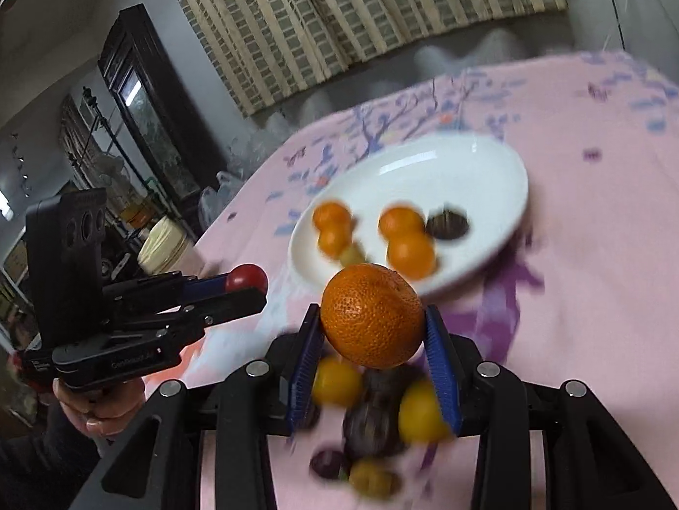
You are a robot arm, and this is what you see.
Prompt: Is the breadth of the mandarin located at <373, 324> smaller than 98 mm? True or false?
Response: True

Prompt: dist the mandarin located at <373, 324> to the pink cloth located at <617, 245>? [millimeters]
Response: About 203 mm

